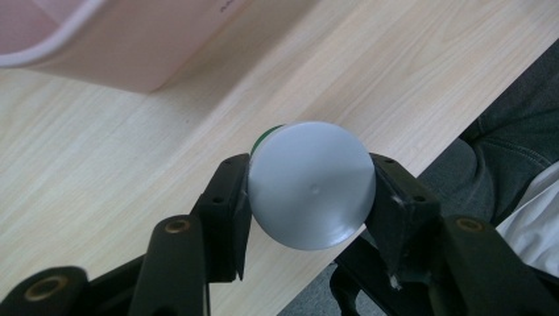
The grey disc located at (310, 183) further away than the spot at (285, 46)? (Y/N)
N
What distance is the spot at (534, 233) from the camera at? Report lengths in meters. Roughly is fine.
0.30 meters
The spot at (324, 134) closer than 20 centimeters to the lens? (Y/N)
Y
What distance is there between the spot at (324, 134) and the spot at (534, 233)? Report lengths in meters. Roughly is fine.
0.34 meters
